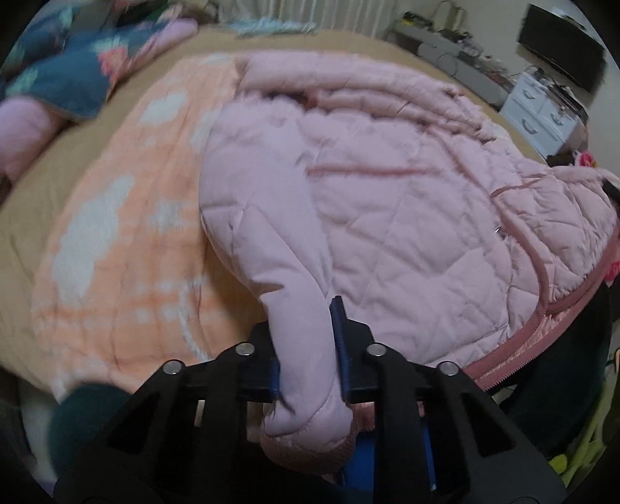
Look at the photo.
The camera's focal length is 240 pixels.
Of the point at <143, 375> and the pink quilted jacket at <387, 185>, nearest the camera position is the point at <143, 375>.
In the real scene, the point at <266, 125> and the pink quilted jacket at <387, 185> are separated by 133 mm, point to point.
Given the point at <266, 125> and the point at <216, 220>, the farther one from the lens is the point at <266, 125>.
The point at <312, 109> and the point at <320, 56> differ in depth, and the closer of them is the point at <312, 109>.
The camera is separated from the point at <360, 349> by 81 mm.
Seen from the camera, the point at <189, 192> lies at a depth of 188 mm.
